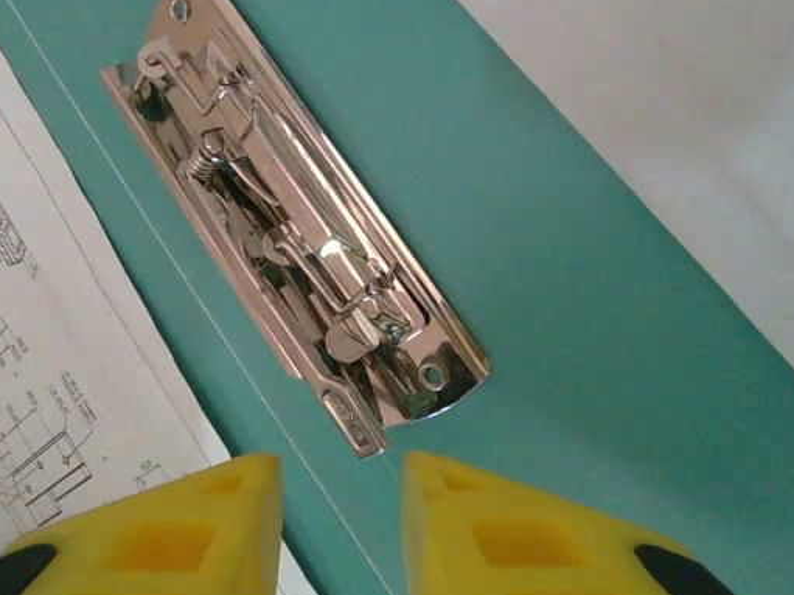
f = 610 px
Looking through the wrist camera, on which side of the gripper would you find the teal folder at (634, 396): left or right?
right

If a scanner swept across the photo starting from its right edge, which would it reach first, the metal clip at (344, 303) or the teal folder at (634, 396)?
the teal folder

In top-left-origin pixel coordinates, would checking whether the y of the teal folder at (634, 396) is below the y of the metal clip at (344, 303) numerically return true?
no

